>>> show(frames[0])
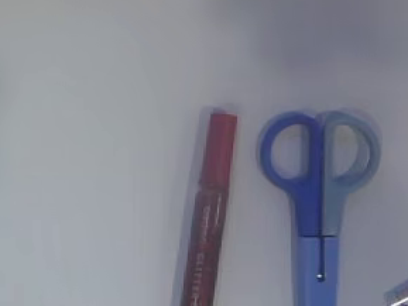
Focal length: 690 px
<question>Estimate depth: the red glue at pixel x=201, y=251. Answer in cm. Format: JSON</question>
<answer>{"answer_cm": 30.3}</answer>
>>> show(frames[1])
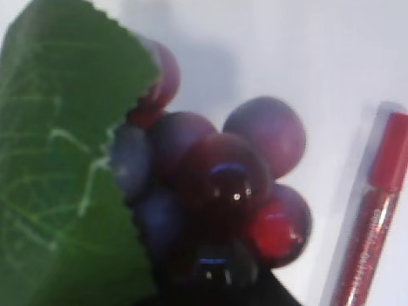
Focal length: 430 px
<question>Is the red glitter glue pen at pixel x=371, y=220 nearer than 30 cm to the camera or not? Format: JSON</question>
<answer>{"answer": true}</answer>
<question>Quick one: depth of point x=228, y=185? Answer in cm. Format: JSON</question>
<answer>{"answer_cm": 8.3}</answer>
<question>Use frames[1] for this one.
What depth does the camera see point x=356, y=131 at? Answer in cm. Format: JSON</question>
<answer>{"answer_cm": 19.2}</answer>
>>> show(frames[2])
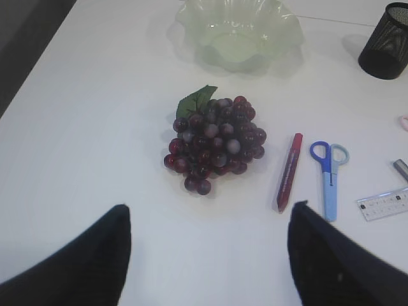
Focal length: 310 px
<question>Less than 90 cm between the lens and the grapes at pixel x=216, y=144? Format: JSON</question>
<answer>{"answer": true}</answer>
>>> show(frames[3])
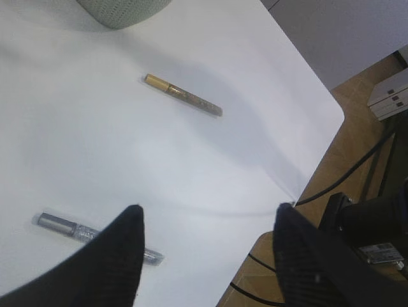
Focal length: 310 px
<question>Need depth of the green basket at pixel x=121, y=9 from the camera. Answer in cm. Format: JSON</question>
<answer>{"answer_cm": 38.9}</answer>
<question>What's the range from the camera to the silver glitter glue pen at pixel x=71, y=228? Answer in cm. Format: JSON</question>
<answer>{"answer_cm": 29.3}</answer>
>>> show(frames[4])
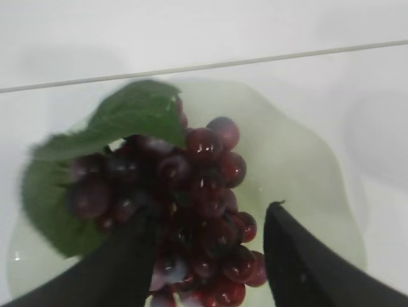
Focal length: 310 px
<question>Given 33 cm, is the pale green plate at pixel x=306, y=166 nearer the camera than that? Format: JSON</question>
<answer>{"answer": true}</answer>
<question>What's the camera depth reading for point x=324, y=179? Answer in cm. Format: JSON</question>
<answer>{"answer_cm": 25.9}</answer>
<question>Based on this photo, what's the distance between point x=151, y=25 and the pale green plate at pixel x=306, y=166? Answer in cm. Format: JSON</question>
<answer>{"answer_cm": 19.7}</answer>
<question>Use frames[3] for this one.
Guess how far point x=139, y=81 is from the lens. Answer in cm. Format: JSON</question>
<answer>{"answer_cm": 41.9}</answer>
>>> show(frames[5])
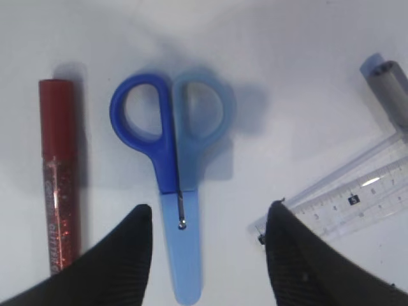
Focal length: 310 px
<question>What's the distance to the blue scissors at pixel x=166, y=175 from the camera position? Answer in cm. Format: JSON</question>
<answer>{"answer_cm": 14.4}</answer>
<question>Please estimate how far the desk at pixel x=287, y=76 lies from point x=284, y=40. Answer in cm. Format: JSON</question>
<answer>{"answer_cm": 1.6}</answer>
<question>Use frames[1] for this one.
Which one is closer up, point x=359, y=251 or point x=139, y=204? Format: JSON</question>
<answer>{"answer": "point x=139, y=204"}</answer>
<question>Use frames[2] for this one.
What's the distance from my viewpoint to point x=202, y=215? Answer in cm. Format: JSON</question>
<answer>{"answer_cm": 37.5}</answer>
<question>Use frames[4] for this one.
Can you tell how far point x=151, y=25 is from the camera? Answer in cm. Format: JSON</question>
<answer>{"answer_cm": 30.8}</answer>
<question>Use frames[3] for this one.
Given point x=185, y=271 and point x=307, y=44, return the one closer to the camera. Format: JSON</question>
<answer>{"answer": "point x=185, y=271"}</answer>
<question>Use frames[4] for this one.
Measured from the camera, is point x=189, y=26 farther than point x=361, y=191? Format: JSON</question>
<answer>{"answer": true}</answer>
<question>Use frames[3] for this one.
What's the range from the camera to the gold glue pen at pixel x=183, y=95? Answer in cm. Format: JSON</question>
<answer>{"answer_cm": 44.1}</answer>
